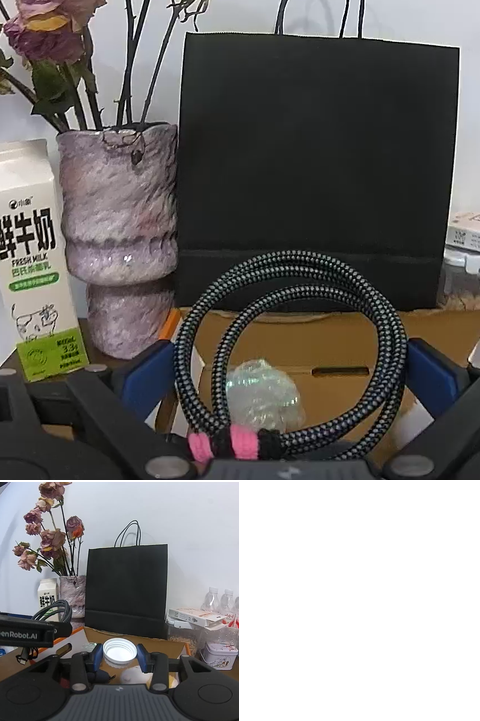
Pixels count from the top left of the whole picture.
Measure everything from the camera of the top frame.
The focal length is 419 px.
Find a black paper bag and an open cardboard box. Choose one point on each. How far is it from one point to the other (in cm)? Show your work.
Black paper bag: at (318, 173), depth ~ 36.6 cm
Open cardboard box: at (349, 346), depth ~ 40.1 cm
Gap in the image plane ~ 16.7 cm
Depth gap = 40.1 - 36.6 = 3.5 cm
Distance = sqrt(gap in the image plane**2 + depth gap**2) = sqrt(16.7**2 + 3.5**2) = 17.1 cm
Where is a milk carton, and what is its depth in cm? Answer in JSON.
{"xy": [31, 262], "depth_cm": 33.0}
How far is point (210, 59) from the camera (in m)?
0.34
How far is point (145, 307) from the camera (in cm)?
40.5
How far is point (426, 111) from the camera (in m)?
0.34
